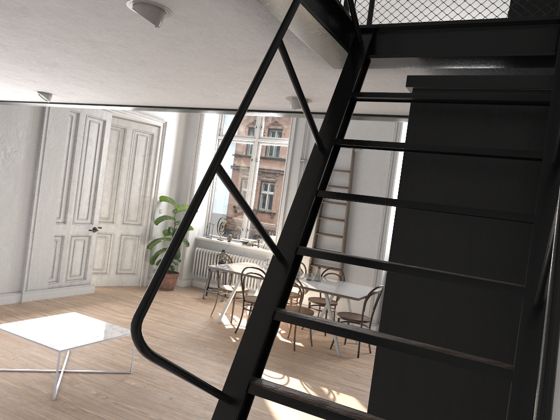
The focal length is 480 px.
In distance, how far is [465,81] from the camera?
6.35 ft

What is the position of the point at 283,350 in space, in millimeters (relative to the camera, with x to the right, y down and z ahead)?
(43, 1659, 5888)

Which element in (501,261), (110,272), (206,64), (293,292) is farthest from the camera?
(110,272)

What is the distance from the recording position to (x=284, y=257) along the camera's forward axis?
1709 millimetres

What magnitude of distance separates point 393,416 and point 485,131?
123 centimetres

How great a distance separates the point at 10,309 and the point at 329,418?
5894mm

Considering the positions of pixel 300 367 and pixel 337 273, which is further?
pixel 337 273

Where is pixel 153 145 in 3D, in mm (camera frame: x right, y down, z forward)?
(-2192, -1194, 8395)

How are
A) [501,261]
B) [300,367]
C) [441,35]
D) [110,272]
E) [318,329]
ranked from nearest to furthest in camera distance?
[318,329] → [501,261] → [441,35] → [300,367] → [110,272]

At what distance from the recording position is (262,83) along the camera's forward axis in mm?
2920

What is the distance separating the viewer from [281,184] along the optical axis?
8703mm

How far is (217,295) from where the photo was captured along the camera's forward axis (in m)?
7.09

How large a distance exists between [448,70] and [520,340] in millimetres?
1335

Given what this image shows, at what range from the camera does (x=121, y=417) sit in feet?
12.0

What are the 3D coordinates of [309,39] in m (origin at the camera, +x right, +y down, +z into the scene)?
(0.12, -0.72, 1.99)

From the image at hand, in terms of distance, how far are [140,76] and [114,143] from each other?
16.9 ft

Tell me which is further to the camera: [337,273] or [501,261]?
[337,273]

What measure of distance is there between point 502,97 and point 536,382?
3.28 feet

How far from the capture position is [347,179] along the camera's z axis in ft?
25.0

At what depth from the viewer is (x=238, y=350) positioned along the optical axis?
5.21 feet

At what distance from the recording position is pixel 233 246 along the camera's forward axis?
8823mm

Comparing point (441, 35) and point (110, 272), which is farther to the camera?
point (110, 272)

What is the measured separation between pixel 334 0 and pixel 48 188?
5830 millimetres
